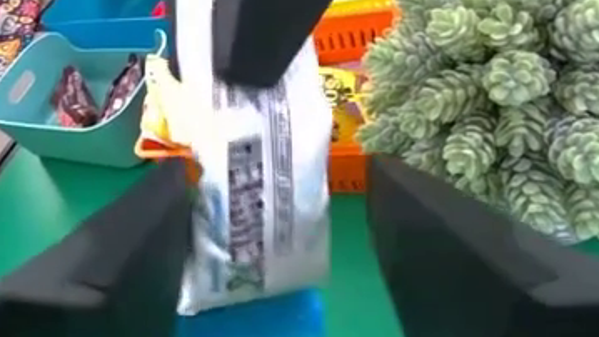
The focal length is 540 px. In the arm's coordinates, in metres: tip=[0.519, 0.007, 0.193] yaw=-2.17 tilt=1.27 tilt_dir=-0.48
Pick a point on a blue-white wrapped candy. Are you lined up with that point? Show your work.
Blue-white wrapped candy: at (251, 211)
Spot straight below the gripper: (275, 183)
Error right in the picture ≈ -0.004 m
Error up in the picture ≈ -0.009 m
Picture right, in the arm's axes = (cos(yaw), sin(yaw)) = (cos(-2.17), sin(-2.17)) = (-0.564, -0.826)
Picture up, in the arm's axes = (-sin(yaw), cos(yaw)) = (0.826, -0.564)
Move = error right · picture right + error up · picture up = -0.004 · (-0.564, -0.826) + (-0.009) · (0.826, -0.564) = (-0.005, 0.008) m
Target = tip + move = (0.519, 0.007) + (-0.005, 0.008) = (0.514, 0.015) m
Distance to move = √((-0.005)² + 0.008²) = 0.009 m
Lined up (within 0.02 m)? 0.009 < 0.02, so yes
